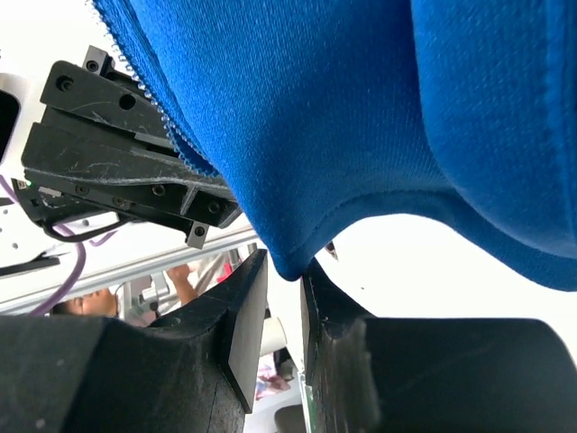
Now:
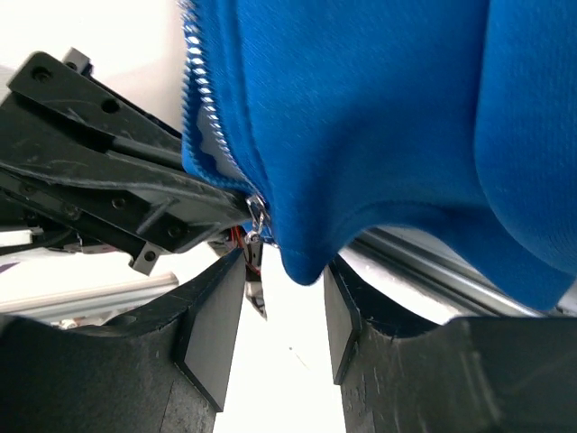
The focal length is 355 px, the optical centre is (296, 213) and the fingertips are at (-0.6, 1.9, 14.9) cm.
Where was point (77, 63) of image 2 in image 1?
[98, 59]
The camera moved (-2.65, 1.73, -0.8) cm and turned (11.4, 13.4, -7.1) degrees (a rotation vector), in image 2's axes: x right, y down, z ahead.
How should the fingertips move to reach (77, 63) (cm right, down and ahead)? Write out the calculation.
In image 1: (98, 59)
Lens distortion: small
With the camera's turn undone = (98, 59) rotated by (-11.4, -13.4, 7.1) degrees = (12, 89)
Parallax in x = 12 - 77 = -65 px
Pixels from centre = 12 - 296 = -284 px
Depth = (focal length · move right - pixels from centre · move ahead) / parallax = (355 · (-2.65) - (-284) · (-0.8)) / (-65) = (-940.75 - 227.2) / (-65) = -1167.95 / (-65) = 18.0 cm
Right of the camera = (x - centre x) · depth / focal length = (77 - 296) · 18.0 / 355 = -11.1 cm
Down from the camera = (y - centre y) · depth / focal length = (63 - 213) · 18.0 / 355 = -7.6 cm
Offset = (right, down, depth) - fingertips = (-11.1, -7.6, 18.0) - (-0.6, 1.9, 14.9) = (-10.5, -9.5, 3.1) cm
Between the fingers? no
